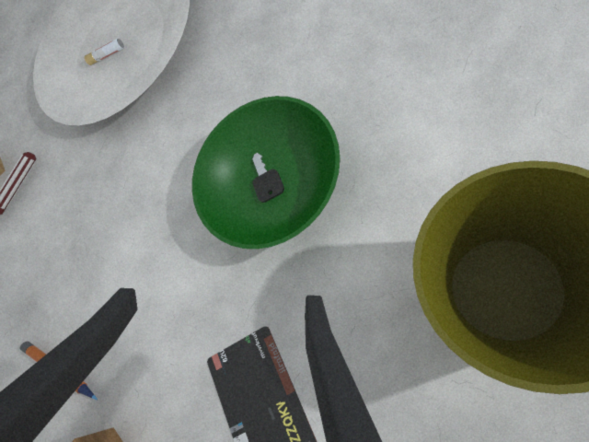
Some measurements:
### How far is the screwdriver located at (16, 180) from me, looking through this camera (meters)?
The depth is 0.401 meters.

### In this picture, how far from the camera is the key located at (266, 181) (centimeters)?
Approximately 29.3 centimeters.

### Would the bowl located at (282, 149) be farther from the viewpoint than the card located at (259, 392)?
yes

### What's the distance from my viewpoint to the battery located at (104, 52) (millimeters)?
Its depth is about 398 millimeters.

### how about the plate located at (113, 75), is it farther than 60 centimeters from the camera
no

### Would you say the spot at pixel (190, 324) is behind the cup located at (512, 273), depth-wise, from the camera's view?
yes

